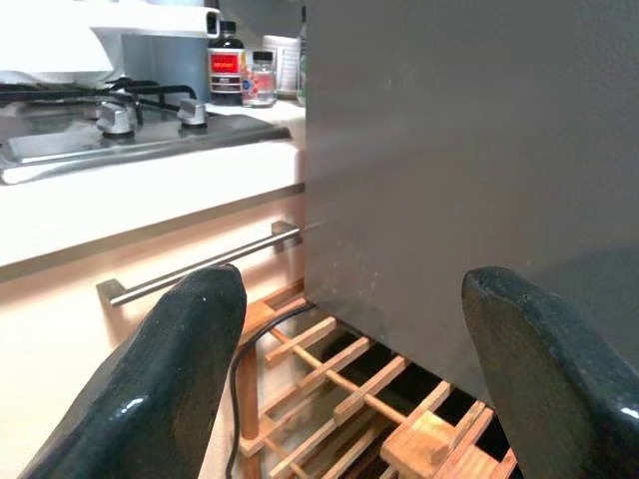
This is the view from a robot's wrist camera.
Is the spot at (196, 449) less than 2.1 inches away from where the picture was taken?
No.
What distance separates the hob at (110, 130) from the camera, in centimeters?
Approx. 37.0 centimeters.
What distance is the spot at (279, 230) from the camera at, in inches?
Approx. 17.4 inches.
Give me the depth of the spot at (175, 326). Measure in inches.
Approx. 2.6 inches.
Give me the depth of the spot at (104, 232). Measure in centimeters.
Approx. 30.5 centimeters.
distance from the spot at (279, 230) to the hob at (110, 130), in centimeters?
Approx. 18.6 centimeters.
